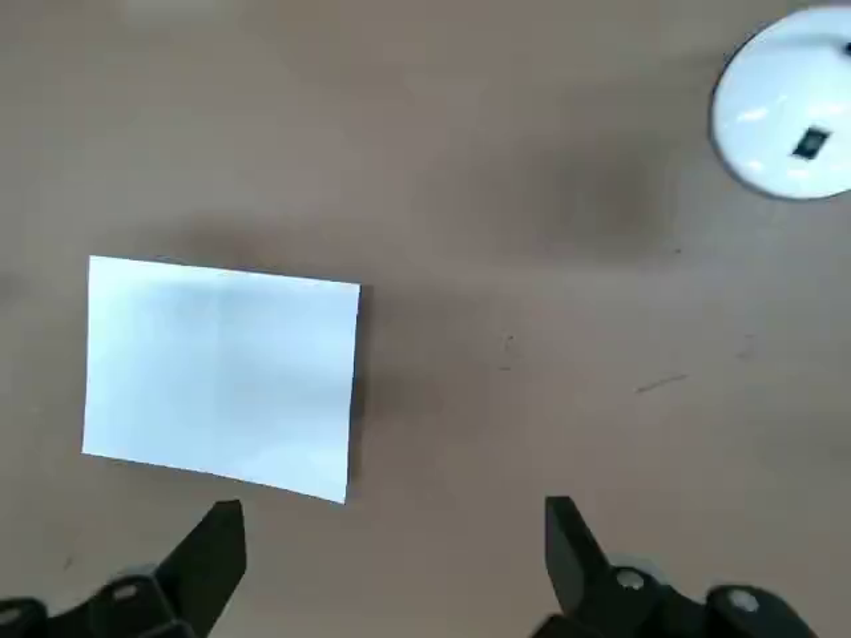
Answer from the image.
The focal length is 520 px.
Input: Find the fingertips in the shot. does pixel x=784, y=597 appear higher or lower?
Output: Lower.
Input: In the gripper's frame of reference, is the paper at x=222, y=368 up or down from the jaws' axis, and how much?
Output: Down: 3.3 centimetres.
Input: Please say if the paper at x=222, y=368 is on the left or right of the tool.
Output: Left.
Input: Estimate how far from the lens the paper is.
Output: 50.6 centimetres.
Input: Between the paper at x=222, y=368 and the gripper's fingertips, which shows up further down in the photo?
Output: The gripper's fingertips.
